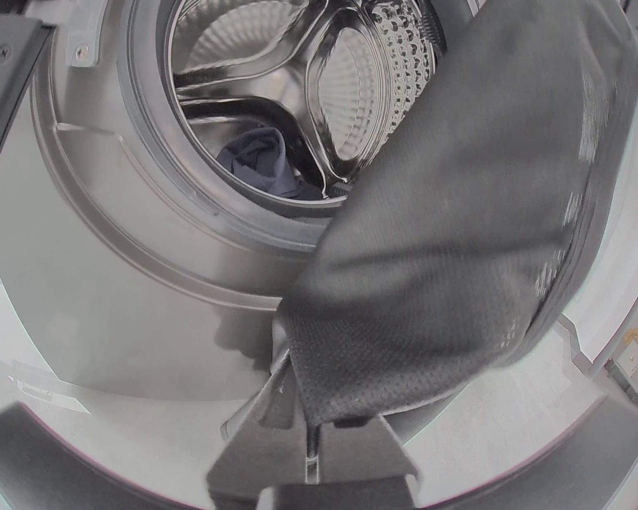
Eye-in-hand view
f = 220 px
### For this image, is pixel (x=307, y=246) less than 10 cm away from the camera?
no

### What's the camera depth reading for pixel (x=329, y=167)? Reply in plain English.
In camera coordinates, pixel (x=329, y=167) has a depth of 45.9 cm.

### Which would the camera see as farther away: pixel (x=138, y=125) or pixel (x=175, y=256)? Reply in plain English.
Measured from the camera, the farther of pixel (x=138, y=125) and pixel (x=175, y=256) is pixel (x=175, y=256).

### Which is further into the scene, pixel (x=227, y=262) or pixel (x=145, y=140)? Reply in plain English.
Looking at pixel (x=227, y=262) and pixel (x=145, y=140), the one further back is pixel (x=227, y=262).

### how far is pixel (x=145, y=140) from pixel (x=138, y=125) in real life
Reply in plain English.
The Euclidean distance from pixel (x=138, y=125) to pixel (x=145, y=140) measures 1.0 cm.

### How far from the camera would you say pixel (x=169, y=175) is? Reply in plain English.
Pixel (x=169, y=175) has a depth from the camera of 11.1 cm.

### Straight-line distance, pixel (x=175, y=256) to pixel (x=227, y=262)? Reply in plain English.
The 3D distance between pixel (x=175, y=256) and pixel (x=227, y=262) comes to 4.2 cm.

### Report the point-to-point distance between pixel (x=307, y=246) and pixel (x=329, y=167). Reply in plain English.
The distance of pixel (x=307, y=246) from pixel (x=329, y=167) is about 33.9 cm.

